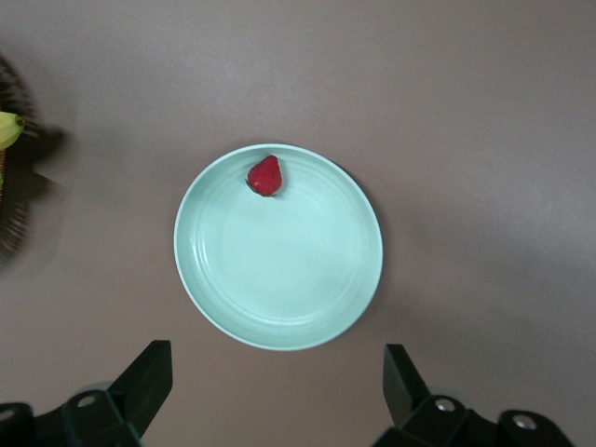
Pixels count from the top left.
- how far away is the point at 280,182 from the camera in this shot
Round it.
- About 33 centimetres
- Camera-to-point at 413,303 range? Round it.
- About 35 centimetres
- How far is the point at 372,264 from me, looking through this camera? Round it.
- About 33 centimetres
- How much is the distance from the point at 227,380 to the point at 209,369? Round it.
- About 2 centimetres
